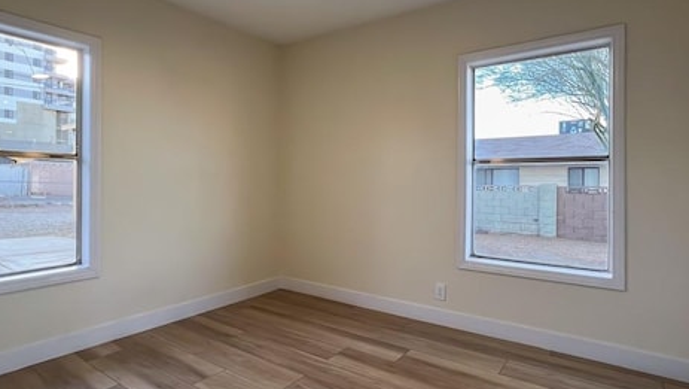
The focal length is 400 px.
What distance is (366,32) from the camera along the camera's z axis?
12.5 ft

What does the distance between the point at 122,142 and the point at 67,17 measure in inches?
36.1

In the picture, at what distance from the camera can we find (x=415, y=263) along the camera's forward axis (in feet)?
11.7

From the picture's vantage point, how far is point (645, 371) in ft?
8.58

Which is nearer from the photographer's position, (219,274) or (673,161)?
(673,161)

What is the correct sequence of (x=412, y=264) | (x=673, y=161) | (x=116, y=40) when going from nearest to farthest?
1. (x=673, y=161)
2. (x=116, y=40)
3. (x=412, y=264)

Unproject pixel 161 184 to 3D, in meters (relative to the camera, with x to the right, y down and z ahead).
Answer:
(-1.55, -0.09, 3.33)

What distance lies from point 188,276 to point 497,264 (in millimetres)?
2631

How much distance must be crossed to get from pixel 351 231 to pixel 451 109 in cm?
148

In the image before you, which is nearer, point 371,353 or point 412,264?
point 371,353

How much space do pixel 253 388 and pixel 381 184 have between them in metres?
2.06

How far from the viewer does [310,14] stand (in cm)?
360

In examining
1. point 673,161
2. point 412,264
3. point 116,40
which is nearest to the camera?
point 673,161

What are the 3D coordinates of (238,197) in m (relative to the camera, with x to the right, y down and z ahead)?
(-1.08, 0.03, 4.04)

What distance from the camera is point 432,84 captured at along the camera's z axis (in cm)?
343

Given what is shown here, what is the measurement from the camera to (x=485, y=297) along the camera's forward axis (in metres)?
3.21

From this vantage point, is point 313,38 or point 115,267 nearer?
point 115,267

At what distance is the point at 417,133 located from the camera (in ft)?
11.6

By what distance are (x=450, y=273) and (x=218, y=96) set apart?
2653 millimetres

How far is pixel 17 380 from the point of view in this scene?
2.37m

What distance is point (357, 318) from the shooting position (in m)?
3.56

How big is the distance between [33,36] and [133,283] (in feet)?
6.21

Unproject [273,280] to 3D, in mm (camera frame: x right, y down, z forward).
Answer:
(-797, 953, 4414)
